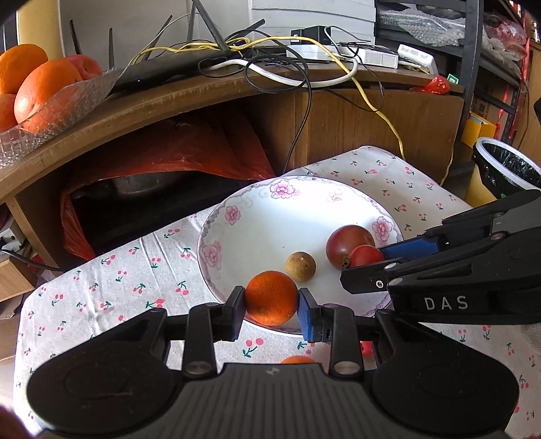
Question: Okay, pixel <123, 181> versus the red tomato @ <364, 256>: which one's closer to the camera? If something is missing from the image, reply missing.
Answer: the red tomato @ <364, 256>

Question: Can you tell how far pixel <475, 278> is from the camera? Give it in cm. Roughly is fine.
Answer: 7cm

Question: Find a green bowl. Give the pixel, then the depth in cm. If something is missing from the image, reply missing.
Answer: missing

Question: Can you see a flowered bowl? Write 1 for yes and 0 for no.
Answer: 1

